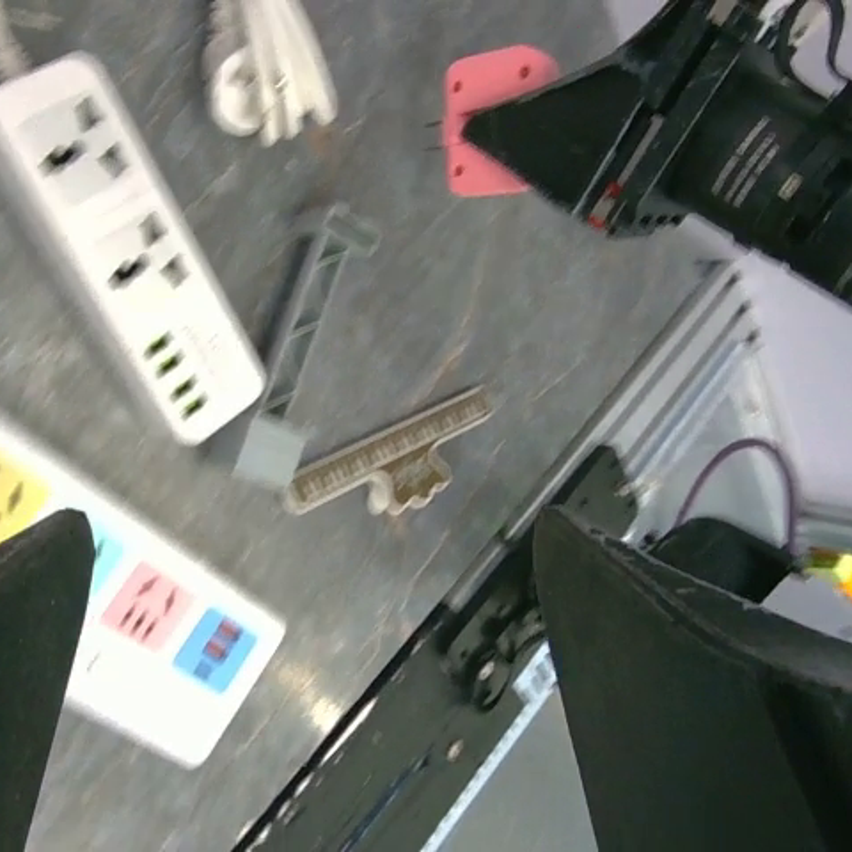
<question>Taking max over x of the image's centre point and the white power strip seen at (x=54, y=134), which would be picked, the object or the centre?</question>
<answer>The centre</answer>
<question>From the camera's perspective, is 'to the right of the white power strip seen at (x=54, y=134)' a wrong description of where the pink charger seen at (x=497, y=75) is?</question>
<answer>No</answer>
